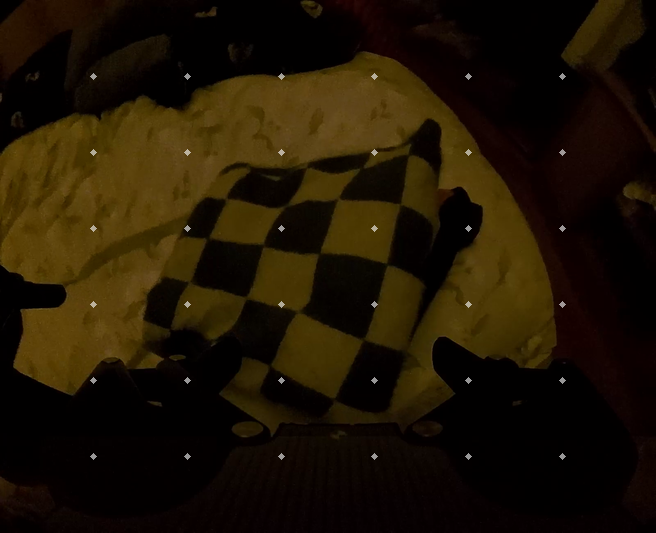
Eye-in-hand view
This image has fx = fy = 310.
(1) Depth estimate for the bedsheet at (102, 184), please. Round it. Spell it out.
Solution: Thirty-four centimetres
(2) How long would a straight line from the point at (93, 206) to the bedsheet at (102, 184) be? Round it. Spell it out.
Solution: Four centimetres
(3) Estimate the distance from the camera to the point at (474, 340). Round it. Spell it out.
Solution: Thirty centimetres
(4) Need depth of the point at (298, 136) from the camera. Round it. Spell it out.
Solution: Thirty-six centimetres
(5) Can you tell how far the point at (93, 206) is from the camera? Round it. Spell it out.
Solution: Thirty-three centimetres
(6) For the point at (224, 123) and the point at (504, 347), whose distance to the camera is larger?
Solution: The point at (224, 123)
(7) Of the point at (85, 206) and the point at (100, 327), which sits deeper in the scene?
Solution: The point at (85, 206)
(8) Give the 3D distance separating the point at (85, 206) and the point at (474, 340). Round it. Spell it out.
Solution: Fifty-five centimetres
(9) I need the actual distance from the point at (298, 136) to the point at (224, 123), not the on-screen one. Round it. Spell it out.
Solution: Eleven centimetres
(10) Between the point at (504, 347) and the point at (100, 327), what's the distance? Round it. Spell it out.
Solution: Forty-eight centimetres
